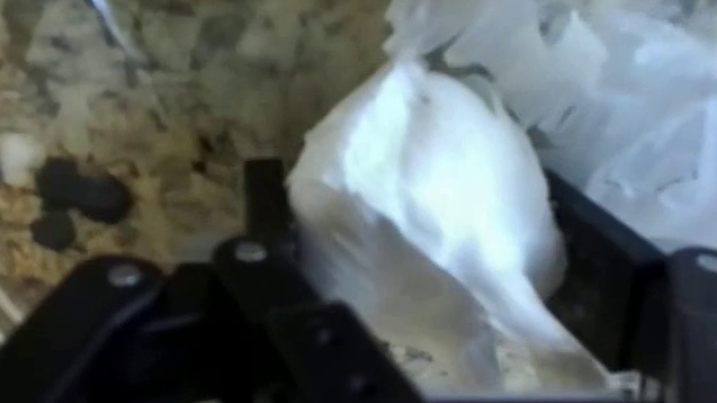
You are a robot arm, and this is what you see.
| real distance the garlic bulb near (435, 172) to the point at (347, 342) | 4.2 centimeters |
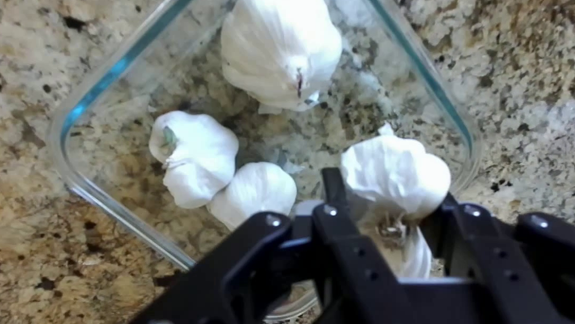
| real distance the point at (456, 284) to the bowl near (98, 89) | 21.7 centimeters |
